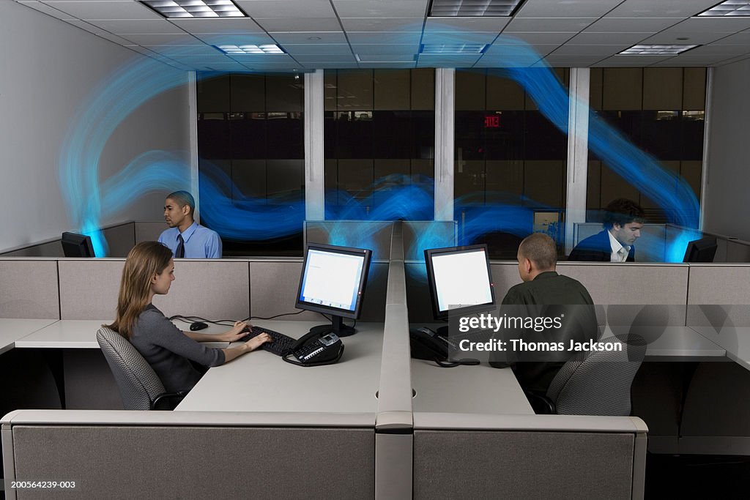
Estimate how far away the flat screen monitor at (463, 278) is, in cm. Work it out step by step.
Edges: (434, 248), (445, 319)
Real size across the view ~ 30.6 cm
Size in pixels = sqrt((445 - 434)**2 + (319 - 248)**2) = 72 px
Focal length ~ 650 px
Distance = focal length * real size / size in pixels = 650 * 30.6 / 72 = 276.2 cm
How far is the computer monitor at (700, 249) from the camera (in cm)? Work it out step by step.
Edges: (686, 249), (717, 249)
Real size across the view ~ 15.7 cm
Size in pixels = 717 - 686 = 31 px
Distance = focal length * real size / size in pixels = 650 * 15.7 / 31 = 329.2 cm
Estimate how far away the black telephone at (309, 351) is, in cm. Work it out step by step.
Edges: (281, 356), (344, 347)
Real size across the view ~ 22.9 cm
Size in pixels = sqrt((344 - 281)**2 + (356 - 347)**2) = 64 px
Distance = focal length * real size / size in pixels = 650 * 22.9 / 64 = 232.6 cm
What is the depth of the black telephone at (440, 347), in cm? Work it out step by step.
Edges: (409, 339), (480, 362)
Real size across the view ~ 28.2 cm
Size in pixels = sqrt((480 - 409)**2 + (362 - 339)**2) = 75 px
Distance = focal length * real size / size in pixels = 650 * 28.2 / 75 = 244.4 cm
